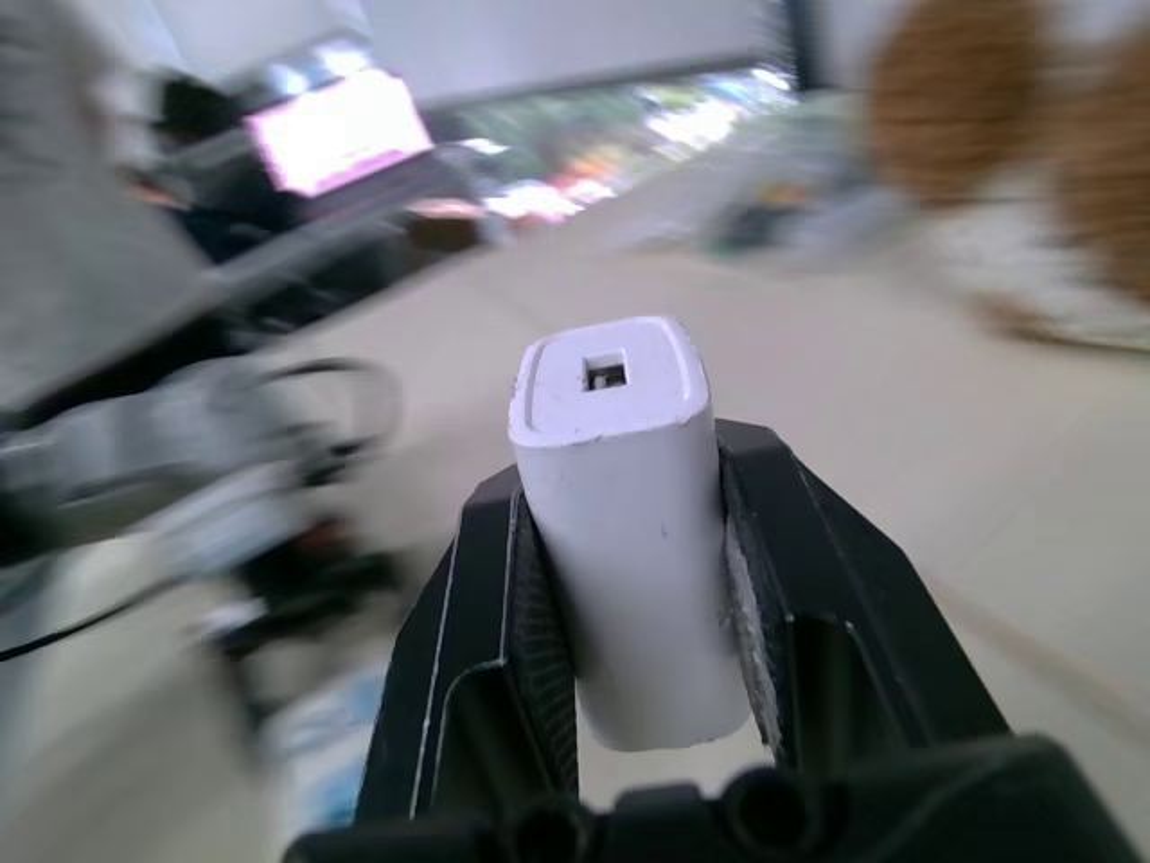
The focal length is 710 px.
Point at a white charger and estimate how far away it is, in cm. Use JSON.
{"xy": [628, 522], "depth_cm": 7.5}
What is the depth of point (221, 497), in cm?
27.2
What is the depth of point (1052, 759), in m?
0.049
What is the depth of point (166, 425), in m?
0.322
